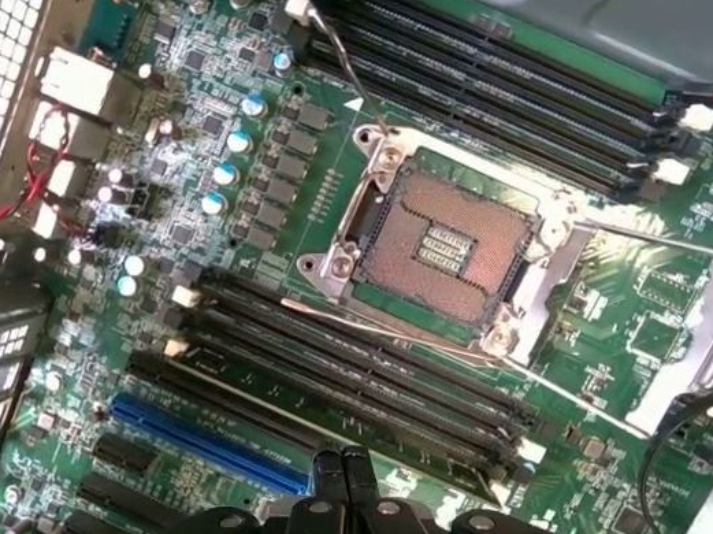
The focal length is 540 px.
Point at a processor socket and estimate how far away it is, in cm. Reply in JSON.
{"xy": [446, 245], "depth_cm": 21.5}
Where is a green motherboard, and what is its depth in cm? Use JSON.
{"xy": [623, 321], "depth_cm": 21.3}
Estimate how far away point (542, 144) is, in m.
0.207
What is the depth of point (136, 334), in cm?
23.2
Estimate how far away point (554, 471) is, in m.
0.224
